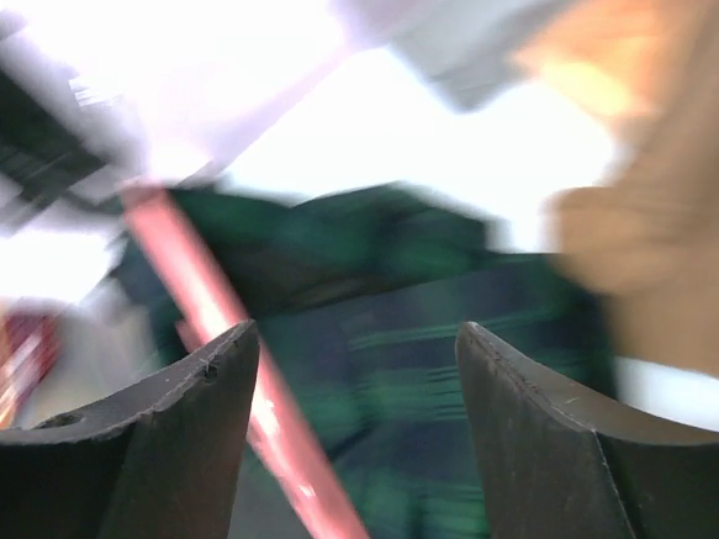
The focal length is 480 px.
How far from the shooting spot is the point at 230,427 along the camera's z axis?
118mm

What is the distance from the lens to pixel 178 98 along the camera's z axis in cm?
71.2

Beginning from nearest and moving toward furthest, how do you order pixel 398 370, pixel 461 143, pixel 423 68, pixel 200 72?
pixel 398 370 < pixel 461 143 < pixel 423 68 < pixel 200 72

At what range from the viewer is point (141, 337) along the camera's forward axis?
0.660m

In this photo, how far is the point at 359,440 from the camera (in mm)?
392

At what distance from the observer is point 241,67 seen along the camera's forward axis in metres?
0.714

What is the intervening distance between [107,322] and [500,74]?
63.7cm

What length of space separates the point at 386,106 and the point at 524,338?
1.309 feet

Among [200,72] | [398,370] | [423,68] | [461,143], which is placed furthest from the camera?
[200,72]

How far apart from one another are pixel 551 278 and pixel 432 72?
14.28 inches

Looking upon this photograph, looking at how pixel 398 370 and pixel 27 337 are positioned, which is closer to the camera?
pixel 398 370

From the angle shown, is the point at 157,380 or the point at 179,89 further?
the point at 179,89

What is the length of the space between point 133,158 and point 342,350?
533 mm

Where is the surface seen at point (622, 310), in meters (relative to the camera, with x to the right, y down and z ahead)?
(0.202, 0.031, 0.368)

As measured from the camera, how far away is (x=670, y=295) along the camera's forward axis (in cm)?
35.7

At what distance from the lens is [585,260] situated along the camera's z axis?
0.386m

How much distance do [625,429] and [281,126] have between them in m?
0.737

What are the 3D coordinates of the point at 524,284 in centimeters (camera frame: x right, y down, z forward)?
(12.7, 1.1, 37.0)

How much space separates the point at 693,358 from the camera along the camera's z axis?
1.096 feet

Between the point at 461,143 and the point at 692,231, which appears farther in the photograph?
the point at 461,143

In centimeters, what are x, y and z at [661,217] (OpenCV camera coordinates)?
(20.2, -3.5, 32.0)

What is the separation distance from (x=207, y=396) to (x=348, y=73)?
0.699m

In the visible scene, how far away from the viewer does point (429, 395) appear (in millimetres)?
364
